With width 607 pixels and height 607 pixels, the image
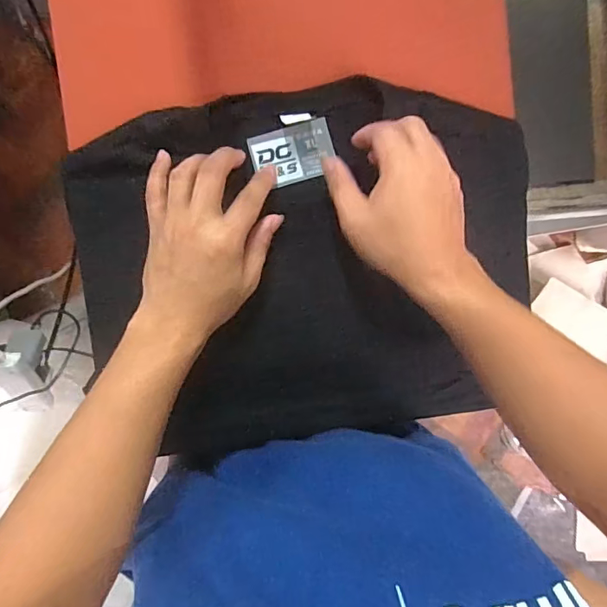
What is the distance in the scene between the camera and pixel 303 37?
44.5 centimetres

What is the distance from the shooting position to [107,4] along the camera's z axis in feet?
1.334

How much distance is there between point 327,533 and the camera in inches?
11.73

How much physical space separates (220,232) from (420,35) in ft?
0.919

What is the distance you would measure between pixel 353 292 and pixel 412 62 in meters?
0.225

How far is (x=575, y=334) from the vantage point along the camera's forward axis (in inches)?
54.83

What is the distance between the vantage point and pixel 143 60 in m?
0.409

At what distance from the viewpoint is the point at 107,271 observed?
424mm

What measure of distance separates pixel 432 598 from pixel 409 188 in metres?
0.245

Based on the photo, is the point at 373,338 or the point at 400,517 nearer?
the point at 400,517

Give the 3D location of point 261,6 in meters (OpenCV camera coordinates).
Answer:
(-0.038, -0.267, 0.435)

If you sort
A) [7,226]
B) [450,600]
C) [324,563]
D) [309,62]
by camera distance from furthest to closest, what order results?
[7,226] → [309,62] → [324,563] → [450,600]

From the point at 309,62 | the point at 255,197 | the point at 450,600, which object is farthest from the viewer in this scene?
the point at 309,62

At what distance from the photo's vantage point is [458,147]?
0.448 meters

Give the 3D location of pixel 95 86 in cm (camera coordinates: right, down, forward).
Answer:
(-17.2, -17.9, 40.0)

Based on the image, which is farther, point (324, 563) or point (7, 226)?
point (7, 226)

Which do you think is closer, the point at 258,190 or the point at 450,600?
the point at 450,600

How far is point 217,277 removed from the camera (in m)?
0.364

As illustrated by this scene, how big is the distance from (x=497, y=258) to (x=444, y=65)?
0.189 meters

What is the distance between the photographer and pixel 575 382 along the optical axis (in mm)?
323

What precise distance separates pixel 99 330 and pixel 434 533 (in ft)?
1.023

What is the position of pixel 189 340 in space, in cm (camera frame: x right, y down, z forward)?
(-8.5, 2.8, 36.5)

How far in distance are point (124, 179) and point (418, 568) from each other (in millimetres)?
358
